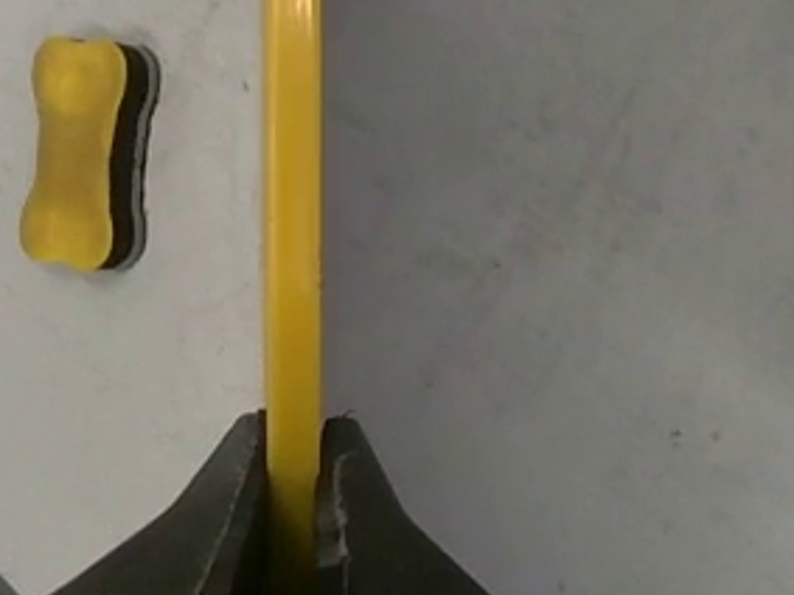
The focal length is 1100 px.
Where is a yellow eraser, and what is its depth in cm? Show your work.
Location: (96, 82)
Edge pixels: (79, 270), (99, 41)
Size in the image = sqrt((99 - 79)**2 + (270 - 41)**2) = 230 px
True size ~ 7.1 cm
Depth = focal length * true size / size in the image = 1100 * 7.1 / 230 = 34.0 cm
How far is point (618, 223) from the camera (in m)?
0.28
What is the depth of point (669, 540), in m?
0.28
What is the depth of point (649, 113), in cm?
27.1
